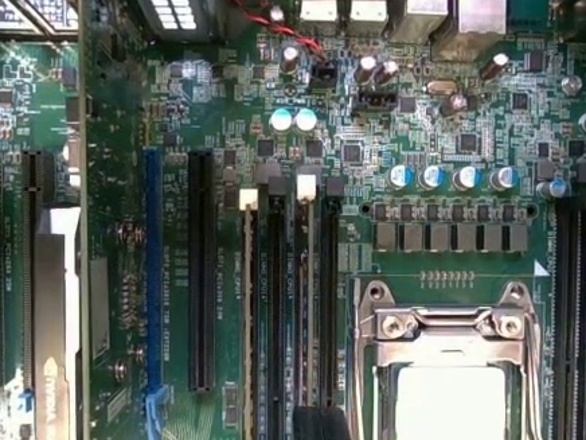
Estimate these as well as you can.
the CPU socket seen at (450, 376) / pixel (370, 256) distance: 2.2 inches
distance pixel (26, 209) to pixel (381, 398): 6.0 inches
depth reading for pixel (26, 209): 7.7 inches
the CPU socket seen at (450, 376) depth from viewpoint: 7.9 inches
